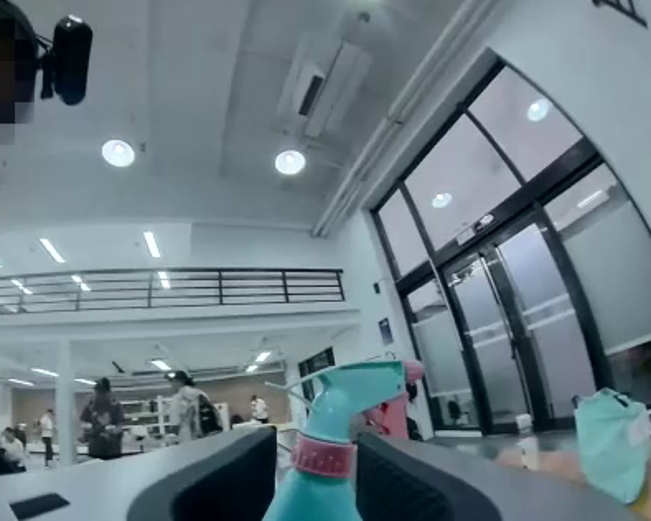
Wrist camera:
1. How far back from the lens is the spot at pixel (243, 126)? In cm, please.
approximately 375.0 centimeters
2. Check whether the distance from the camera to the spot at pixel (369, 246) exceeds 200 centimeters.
yes
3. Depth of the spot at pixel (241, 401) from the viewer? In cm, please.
approximately 442.0 centimeters
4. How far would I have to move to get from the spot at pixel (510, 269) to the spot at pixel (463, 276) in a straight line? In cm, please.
approximately 63.2 centimeters
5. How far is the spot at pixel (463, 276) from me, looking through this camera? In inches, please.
approximately 121.3 inches
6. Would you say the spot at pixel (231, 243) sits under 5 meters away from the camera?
yes
